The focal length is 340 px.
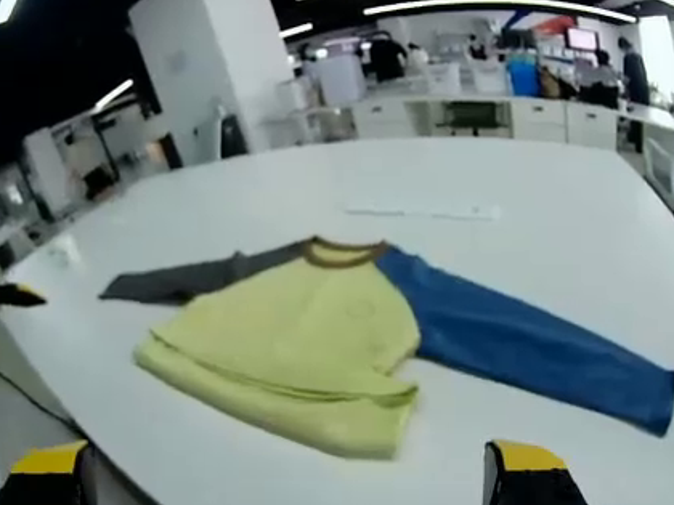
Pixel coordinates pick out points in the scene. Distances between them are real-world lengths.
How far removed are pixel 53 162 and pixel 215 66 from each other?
4.120m

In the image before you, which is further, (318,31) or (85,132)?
(318,31)

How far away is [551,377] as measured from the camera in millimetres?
267

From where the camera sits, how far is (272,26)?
303.4cm

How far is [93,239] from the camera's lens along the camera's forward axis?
101.1cm

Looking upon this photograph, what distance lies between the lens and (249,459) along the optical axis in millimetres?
256

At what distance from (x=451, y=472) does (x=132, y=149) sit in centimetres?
656.8

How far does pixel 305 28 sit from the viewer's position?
18.720 ft

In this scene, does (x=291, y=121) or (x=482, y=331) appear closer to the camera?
(x=482, y=331)

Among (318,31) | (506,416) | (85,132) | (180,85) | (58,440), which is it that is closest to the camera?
(506,416)

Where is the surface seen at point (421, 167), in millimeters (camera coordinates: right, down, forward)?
(218, -219, 838)

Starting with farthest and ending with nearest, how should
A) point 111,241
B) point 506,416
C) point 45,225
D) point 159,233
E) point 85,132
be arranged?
point 85,132
point 45,225
point 111,241
point 159,233
point 506,416

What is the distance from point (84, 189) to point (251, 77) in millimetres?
4222

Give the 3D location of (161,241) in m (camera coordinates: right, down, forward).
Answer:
(-0.434, -0.038, 0.772)

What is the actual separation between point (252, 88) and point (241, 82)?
0.148m

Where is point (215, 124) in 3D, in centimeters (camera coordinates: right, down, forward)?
(-59.3, -67.8, 158.8)

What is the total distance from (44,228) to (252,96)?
441.4 cm

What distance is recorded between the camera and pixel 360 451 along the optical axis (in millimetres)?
246

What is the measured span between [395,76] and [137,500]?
16.341 feet

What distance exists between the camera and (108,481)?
234 mm

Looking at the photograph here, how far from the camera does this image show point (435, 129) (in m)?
3.227

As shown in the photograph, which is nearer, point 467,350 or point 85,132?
point 467,350

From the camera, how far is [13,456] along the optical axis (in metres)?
0.243
